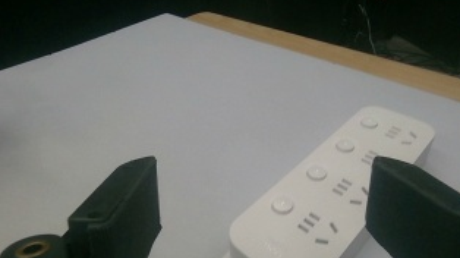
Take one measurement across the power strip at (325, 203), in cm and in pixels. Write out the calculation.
Actual size ≈ 6.7 cm
Endpoints: (288, 175), (367, 234)
Size in the image = √((367 - 288)² + (234 - 175)²) = 99 px
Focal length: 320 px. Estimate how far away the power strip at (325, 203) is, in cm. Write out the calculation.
Depth = focal length · actual size / size in the image = 320 · 6.7 / 99 = 21.7 cm
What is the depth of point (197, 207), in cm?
26.6
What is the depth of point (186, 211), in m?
0.263
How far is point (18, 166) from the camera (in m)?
0.322
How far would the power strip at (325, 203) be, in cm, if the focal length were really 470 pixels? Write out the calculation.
Depth = focal length · actual size / size in the image = 470 · 6.7 / 99 = 31.8 cm
